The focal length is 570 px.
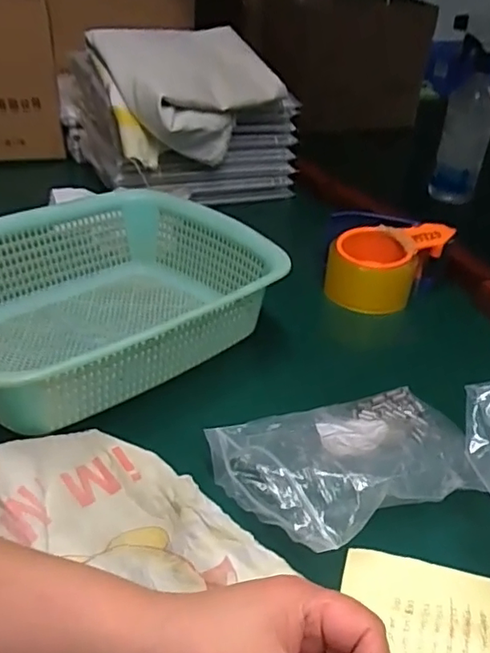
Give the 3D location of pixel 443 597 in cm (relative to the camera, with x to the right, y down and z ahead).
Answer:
(12.3, 16.6, 31.7)

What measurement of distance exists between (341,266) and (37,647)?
0.481 m

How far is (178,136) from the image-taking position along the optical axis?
29.03 inches

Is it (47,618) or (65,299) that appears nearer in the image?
(47,618)

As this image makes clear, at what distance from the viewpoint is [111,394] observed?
44.1 centimetres

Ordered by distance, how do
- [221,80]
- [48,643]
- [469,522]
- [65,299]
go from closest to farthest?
[48,643] < [469,522] < [65,299] < [221,80]

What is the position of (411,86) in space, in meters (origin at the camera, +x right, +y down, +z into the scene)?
(0.319, -0.427, 1.191)

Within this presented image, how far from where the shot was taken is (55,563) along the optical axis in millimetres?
270

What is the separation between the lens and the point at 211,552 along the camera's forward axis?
343 mm

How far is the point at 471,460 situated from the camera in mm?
378

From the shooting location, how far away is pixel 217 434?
0.409 metres

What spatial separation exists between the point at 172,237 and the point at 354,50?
77.6 cm

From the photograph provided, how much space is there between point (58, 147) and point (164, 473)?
0.673 metres

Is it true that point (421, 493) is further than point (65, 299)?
No

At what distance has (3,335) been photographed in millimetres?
535

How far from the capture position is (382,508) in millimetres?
375

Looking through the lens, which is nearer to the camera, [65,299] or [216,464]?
[216,464]

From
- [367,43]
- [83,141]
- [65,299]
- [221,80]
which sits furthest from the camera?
[367,43]

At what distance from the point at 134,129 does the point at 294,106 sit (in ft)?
0.705

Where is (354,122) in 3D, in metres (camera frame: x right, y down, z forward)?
(0.223, -0.378, 1.239)

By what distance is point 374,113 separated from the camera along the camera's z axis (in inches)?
48.26

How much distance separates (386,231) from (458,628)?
0.450m

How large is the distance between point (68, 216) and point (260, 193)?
0.342 metres
